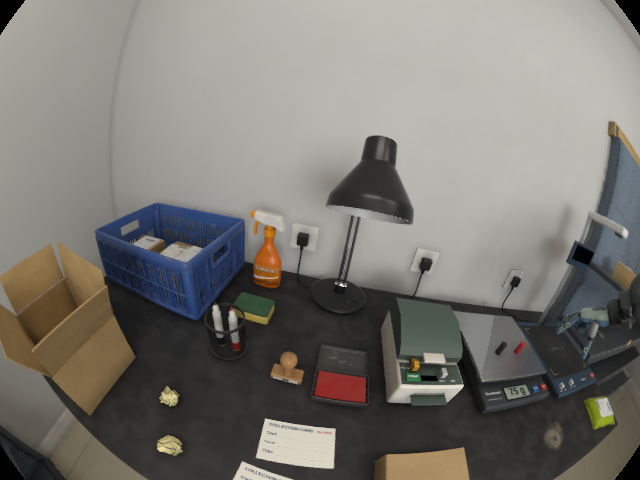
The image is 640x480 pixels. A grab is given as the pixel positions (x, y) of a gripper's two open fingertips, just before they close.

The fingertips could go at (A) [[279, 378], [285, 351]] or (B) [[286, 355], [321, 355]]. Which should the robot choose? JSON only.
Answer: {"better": "A", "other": "slips"}

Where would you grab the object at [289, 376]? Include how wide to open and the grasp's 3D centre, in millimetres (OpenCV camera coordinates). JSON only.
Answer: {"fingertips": [[275, 361], [301, 367]], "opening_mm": 50, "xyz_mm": [-60, 234, 382]}

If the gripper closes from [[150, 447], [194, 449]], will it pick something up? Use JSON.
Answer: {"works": true}

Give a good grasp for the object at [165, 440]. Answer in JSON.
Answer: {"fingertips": [[162, 459], [180, 435]]}

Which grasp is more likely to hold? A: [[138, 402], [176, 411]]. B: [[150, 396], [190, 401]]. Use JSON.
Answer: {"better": "B", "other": "slips"}

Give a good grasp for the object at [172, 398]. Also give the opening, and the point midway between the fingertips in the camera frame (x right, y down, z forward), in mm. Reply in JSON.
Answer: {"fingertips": [[159, 406], [182, 392]], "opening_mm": 57, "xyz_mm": [-269, 288, 280]}

